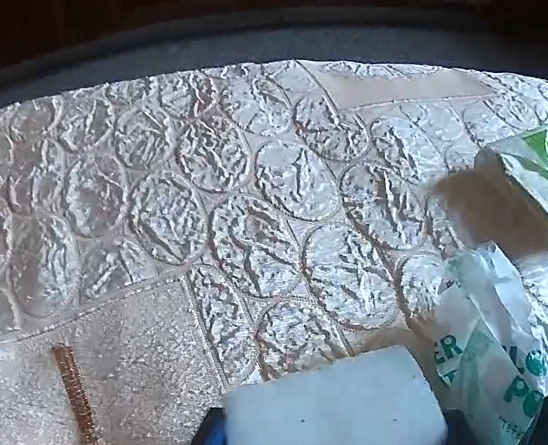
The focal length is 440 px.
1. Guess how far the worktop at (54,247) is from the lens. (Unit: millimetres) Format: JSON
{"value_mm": 164}
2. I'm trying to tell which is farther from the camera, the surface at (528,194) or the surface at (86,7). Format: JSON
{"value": "surface at (86,7)"}
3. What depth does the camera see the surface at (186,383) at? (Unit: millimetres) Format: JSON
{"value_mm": 137}
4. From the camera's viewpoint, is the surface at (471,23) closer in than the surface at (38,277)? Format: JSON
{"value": false}
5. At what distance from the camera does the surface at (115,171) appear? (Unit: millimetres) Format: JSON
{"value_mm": 185}
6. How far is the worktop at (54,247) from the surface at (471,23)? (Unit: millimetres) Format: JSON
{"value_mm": 1447}
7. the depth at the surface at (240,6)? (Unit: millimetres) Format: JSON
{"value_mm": 1087}
